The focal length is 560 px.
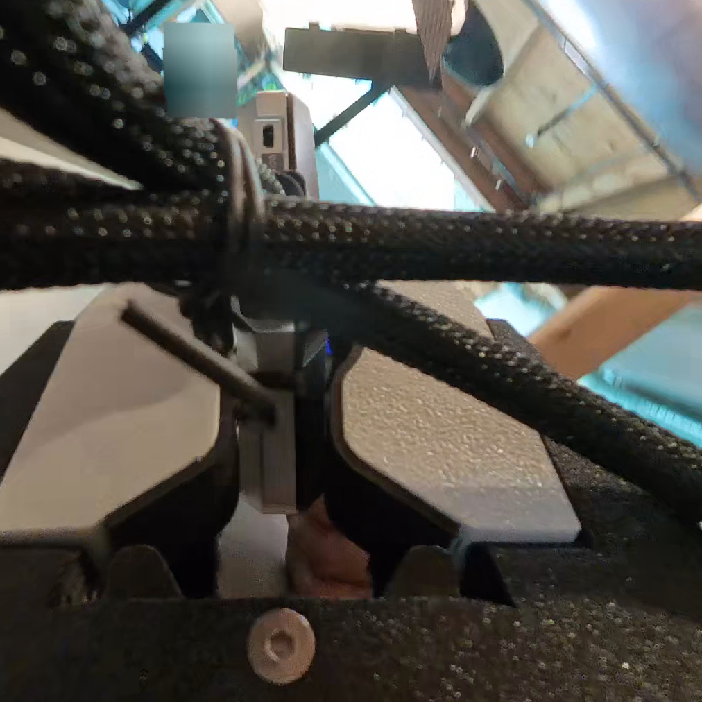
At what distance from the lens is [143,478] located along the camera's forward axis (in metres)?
0.07

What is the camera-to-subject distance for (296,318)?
65mm

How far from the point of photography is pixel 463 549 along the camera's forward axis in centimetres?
6.9

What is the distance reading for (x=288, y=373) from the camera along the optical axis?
136 mm

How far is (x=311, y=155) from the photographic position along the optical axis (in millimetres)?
139

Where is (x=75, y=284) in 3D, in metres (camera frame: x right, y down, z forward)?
(-0.027, -0.007, 0.051)

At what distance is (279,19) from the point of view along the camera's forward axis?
69.6 cm

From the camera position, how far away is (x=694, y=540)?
0.234ft

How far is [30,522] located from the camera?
0.207 ft

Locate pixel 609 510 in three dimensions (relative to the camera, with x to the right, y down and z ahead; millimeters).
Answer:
(29, 17, 73)

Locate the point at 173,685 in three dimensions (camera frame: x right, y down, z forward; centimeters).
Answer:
(-1.6, 2.8, 5.1)

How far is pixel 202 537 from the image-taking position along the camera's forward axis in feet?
0.26
